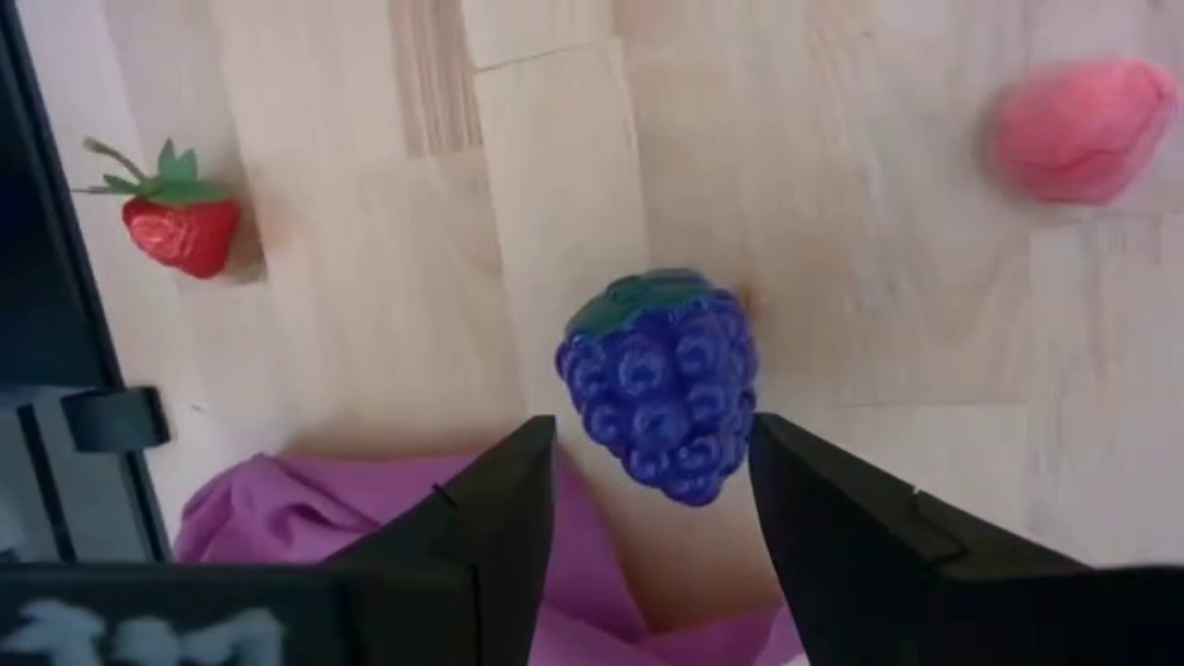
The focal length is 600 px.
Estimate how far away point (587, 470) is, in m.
0.196
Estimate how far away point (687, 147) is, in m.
0.165
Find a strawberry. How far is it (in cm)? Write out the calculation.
Pixel: (182, 213)
Endpoints: (128, 230), (196, 162)
Apparent size = √((196 - 128)² + (230 - 162)²) = 96 px
Actual size ≈ 3.1 cm
Distance from the camera = focal length × actual size / apparent size = 600 × 3.1 / 96 = 19.4 cm
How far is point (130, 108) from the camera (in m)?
0.221
